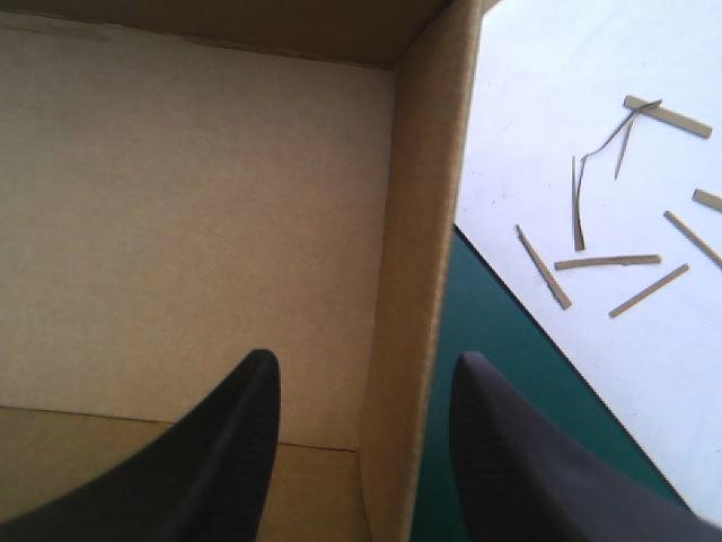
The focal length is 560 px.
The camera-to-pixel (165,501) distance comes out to 0.066 m.
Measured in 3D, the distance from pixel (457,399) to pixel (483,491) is 0.020 m.
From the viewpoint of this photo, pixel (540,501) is 0.069 m away.
